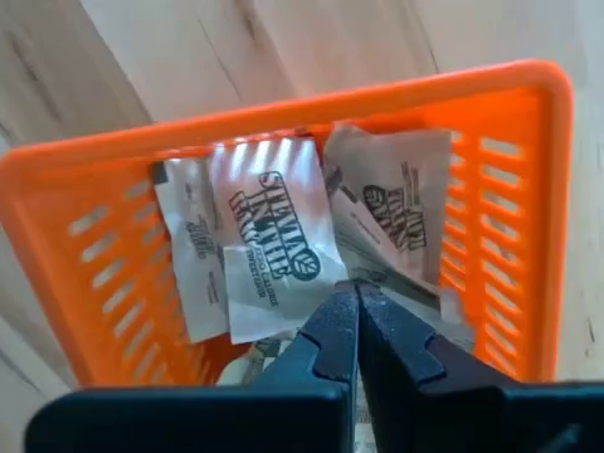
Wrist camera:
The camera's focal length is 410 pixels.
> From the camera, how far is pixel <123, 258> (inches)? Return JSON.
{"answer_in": 4.4}
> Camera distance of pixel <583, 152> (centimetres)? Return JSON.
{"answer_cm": 13.8}
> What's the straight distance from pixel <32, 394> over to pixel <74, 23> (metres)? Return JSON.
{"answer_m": 0.136}
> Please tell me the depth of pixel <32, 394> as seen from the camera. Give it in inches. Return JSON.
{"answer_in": 6.3}
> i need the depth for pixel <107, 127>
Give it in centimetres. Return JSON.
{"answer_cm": 12.7}
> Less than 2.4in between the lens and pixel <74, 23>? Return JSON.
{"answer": false}
